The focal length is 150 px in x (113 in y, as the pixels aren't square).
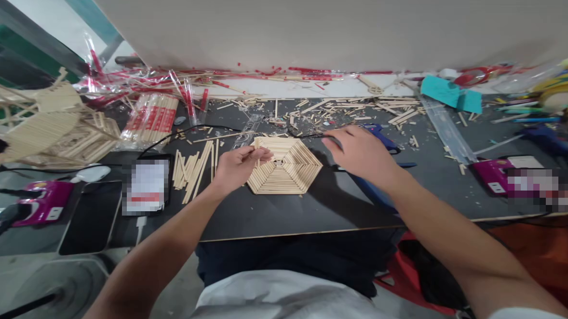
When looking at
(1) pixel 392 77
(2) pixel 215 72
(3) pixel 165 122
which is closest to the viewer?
(3) pixel 165 122

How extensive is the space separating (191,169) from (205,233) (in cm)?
17.8

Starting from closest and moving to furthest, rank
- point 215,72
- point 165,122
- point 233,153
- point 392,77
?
point 233,153
point 165,122
point 215,72
point 392,77

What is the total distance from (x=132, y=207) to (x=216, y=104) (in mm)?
373

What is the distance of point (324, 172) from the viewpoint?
36.2cm

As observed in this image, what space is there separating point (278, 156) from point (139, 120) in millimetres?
353

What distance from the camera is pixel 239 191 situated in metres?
0.313

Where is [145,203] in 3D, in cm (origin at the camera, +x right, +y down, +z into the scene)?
(-24.3, 10.4, 24.3)

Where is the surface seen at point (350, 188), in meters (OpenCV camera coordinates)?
(0.143, 0.083, 0.349)

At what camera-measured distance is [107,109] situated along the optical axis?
0.359 metres

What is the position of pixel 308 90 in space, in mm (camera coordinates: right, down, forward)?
(72, -279, 481)

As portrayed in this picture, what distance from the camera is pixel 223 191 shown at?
0.244m

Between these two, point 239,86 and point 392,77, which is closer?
point 239,86

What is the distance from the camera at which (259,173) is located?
12.83 inches

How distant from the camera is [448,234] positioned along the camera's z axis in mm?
240

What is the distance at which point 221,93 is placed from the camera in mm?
433

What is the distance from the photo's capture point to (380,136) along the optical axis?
392mm

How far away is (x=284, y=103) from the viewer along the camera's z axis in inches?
17.63

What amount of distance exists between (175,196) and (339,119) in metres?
0.471

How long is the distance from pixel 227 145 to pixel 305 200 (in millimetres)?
243

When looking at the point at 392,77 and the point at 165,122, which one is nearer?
the point at 165,122

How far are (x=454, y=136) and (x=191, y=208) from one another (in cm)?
65.3

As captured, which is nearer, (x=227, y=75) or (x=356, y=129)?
(x=356, y=129)
